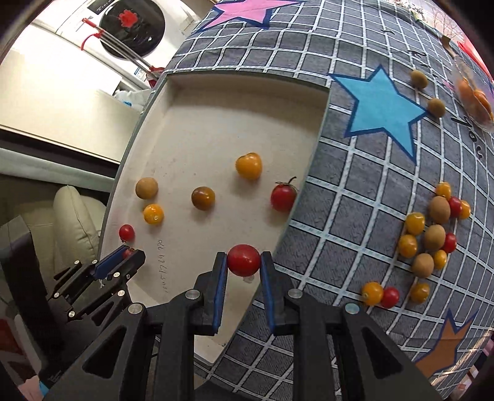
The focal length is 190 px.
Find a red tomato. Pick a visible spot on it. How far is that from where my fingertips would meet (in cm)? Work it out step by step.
Where the fingertips would meet: at (244, 262), depth ≈ 12.9 cm
Red tomato: at (283, 195), depth ≈ 15.3 cm
Forward = object depth - fingertip depth = 15.3 - 12.9 = 2.4 cm
Right of the fingertips ≈ 3.3 cm
Down from the fingertips ≈ -4.8 cm
Total distance = √(forward² + right² + down²) = √(2.4² + 3.3² + (-4.8)²) = 6.3 cm
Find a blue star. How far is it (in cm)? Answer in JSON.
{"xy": [379, 109], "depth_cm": 14.4}
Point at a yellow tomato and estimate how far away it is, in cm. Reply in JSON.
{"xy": [373, 291], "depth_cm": 12.5}
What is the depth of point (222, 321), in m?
0.180
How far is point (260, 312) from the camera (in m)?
0.170
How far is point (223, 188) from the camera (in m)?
0.189
